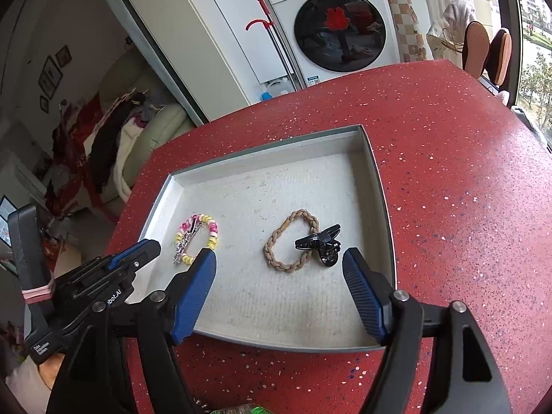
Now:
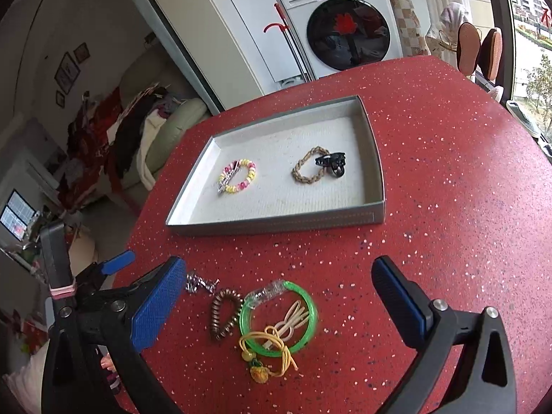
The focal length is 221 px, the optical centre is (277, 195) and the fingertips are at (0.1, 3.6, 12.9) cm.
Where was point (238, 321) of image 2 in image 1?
out of view
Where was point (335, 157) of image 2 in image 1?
[326, 240]
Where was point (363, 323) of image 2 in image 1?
out of view
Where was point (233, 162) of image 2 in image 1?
[193, 217]
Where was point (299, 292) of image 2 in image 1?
out of view
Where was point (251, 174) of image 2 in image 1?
[211, 242]
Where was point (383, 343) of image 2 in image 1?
out of view
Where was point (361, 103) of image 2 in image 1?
[365, 137]
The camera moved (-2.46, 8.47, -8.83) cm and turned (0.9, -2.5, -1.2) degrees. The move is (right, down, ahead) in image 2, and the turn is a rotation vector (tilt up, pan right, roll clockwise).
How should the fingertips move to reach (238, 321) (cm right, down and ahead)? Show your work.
Match in image 1: out of view, so can't triangulate
Depth by eye ≈ 18.6 cm
Right of the camera ≈ -3.8 cm
Down from the camera ≈ 12.1 cm
Offset = (right, down, depth) - fingertips = (-3.8, 12.1, 18.6) - (0.1, 3.6, 12.9) = (-3.9, 8.5, 5.7) cm
Between the fingers? no
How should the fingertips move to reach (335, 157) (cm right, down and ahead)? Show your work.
Match in image 1: (326, 240)
Lens distortion: small
Without the rotation = (326, 240) rotated by (-0.9, 2.5, 1.2) degrees = (335, 245)
Disparity in y = 245 - 157 = 88 px
Pixels from centre = 245 - 195 = 50 px
Depth = (focal length × move down - pixels from centre × move ahead) / disparity = (221 × 8.47 - 50 × (-8.83)) / 88 = (1871.87 - (-441.5)) / 88 = 2313.37 / 88 = 26.3 cm
Right of the camera ≈ 7.1 cm
Down from the camera ≈ -4.7 cm
Offset = (right, down, depth) - fingertips = (7.1, -4.7, 26.3) - (0.1, 3.6, 12.9) = (7.0, -8.3, 13.4) cm
Between the fingers? no
